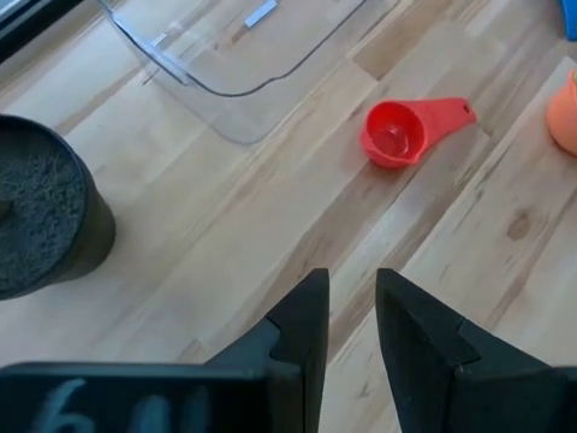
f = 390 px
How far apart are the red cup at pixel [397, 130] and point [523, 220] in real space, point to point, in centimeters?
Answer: Estimated: 15.3 centimeters.
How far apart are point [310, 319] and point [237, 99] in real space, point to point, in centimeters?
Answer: Estimated: 34.1 centimeters.
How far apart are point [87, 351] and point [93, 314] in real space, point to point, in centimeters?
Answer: Estimated: 3.0 centimeters.
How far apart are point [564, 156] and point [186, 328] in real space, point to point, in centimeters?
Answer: Estimated: 40.6 centimeters.
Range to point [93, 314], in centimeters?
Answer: Depth: 33.5 centimeters.
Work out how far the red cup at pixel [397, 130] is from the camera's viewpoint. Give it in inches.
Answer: Its depth is about 14.6 inches.
